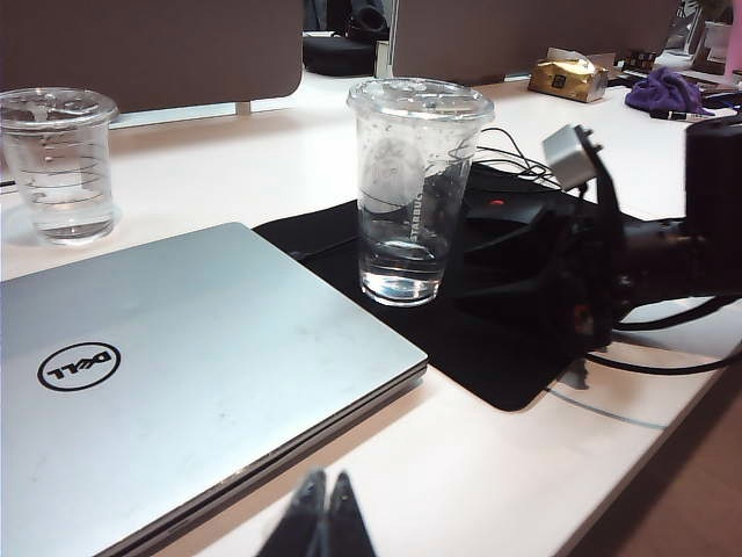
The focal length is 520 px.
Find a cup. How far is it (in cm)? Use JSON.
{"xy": [419, 127], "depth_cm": 30.4}
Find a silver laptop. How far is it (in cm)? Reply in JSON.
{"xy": [174, 368], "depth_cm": 29.4}
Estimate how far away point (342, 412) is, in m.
0.280
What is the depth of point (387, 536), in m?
0.241
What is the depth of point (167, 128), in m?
0.724
